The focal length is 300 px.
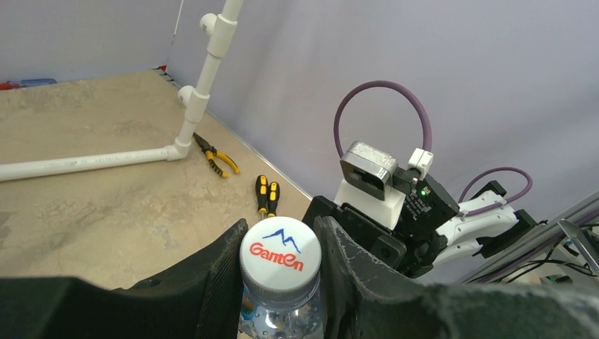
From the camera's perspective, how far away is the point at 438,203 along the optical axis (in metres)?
0.302

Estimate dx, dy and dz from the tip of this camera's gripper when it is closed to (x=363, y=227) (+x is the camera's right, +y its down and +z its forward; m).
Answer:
(0.057, 0.022, 0.106)

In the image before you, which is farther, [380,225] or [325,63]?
[325,63]

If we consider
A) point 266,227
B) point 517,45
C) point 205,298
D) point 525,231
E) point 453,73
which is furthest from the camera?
point 453,73

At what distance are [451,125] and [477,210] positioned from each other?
24.9 cm

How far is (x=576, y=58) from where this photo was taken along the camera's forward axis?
0.505 meters

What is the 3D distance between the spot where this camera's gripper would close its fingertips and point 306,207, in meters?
0.631

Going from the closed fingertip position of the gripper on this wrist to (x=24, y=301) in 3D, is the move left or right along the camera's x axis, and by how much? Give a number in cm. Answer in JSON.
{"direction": "left", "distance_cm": 2.2}

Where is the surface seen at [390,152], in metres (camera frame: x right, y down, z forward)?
(0.203, -0.046, 0.717)

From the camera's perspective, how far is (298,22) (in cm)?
69.7

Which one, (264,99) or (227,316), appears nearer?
(227,316)

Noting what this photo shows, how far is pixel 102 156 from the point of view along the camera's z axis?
1.839 ft

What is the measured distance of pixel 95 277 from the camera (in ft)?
1.452

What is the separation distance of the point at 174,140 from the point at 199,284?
0.708m

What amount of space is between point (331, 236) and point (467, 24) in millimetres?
604

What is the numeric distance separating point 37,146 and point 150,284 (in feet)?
2.120

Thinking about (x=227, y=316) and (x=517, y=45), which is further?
(x=517, y=45)

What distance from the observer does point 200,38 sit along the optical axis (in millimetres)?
840

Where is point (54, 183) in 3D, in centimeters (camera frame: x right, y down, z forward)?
(-42.3, 2.0, 50.7)

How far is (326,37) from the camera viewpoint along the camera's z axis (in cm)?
68.2

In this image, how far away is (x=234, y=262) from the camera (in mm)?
104

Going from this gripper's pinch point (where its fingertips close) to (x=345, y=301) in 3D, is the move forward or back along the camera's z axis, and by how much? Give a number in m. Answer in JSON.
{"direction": "back", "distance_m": 0.075}

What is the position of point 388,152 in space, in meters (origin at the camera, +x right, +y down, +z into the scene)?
(0.200, -0.047, 0.717)

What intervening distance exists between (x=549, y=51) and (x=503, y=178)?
24.7cm

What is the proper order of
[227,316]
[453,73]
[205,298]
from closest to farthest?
[205,298]
[227,316]
[453,73]

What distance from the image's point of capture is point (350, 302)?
6.8cm

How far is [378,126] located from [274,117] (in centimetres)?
28.7
